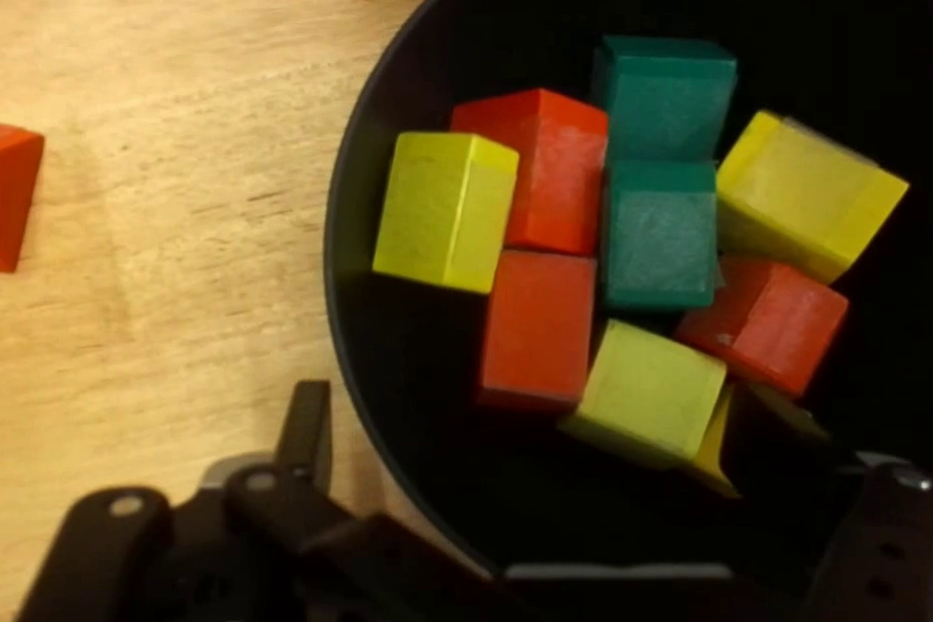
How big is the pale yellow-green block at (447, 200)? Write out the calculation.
Physical size ≈ 3.7 cm
Endpoints: (431, 284), (461, 134)
Apparent size = √((461 − 431)² + (284 − 134)²) = 153 px
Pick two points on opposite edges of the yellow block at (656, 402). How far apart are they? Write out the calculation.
Physical size ≈ 3.3 cm
Endpoints: (589, 374), (707, 424)
Apparent size = √((707 − 589)² + (424 − 374)²) = 128 px
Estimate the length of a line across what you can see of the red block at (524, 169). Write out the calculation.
Physical size ≈ 4.0 cm
Endpoints: (517, 247), (533, 90)
Apparent size = √((533 − 517)² + (247 − 90)²) = 158 px
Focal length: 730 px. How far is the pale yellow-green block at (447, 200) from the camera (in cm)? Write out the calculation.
Distance from the camera = focal length × physical size / apparent size = 730 × 3.7 / 153 = 17.7 cm
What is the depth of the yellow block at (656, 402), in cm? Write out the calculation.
Distance from the camera = focal length × physical size / apparent size = 730 × 3.3 / 128 = 18.8 cm
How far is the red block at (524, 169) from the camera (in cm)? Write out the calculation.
Distance from the camera = focal length × physical size / apparent size = 730 × 4.0 / 158 = 18.5 cm
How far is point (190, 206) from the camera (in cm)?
23.3
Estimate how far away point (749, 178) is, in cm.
18.9
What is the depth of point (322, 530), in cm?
9.6
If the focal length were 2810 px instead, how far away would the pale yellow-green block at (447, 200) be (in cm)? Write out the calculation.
Distance from the camera = focal length × physical size / apparent size = 2810 × 3.7 / 153 = 68.0 cm
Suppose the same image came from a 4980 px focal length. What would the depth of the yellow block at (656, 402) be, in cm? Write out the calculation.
Distance from the camera = focal length × physical size / apparent size = 4980 × 3.3 / 128 = 128.4 cm
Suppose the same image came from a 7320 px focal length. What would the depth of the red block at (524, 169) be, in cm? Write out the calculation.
Distance from the camera = focal length × physical size / apparent size = 7320 × 4.0 / 158 = 185.3 cm
